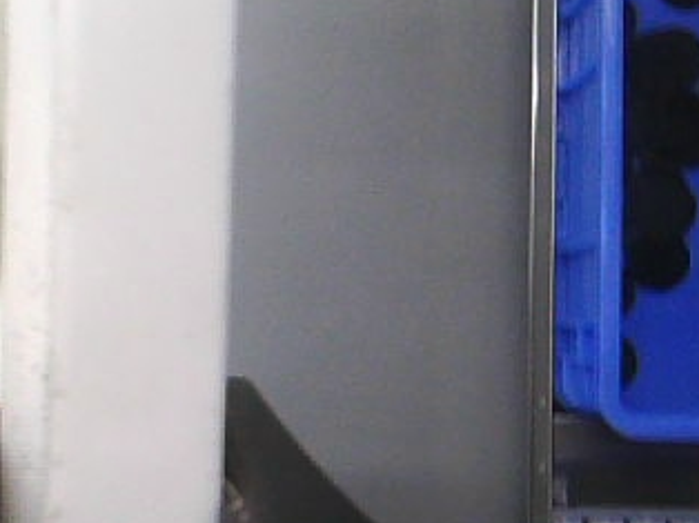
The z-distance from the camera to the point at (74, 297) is 9 cm.
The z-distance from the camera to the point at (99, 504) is 9 cm.
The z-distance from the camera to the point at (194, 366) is 10 cm.
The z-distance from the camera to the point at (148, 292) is 9 cm.
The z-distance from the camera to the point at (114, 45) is 9 cm.
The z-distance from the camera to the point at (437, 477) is 101 cm.
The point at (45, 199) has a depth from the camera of 9 cm.
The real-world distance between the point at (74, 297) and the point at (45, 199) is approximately 1 cm.
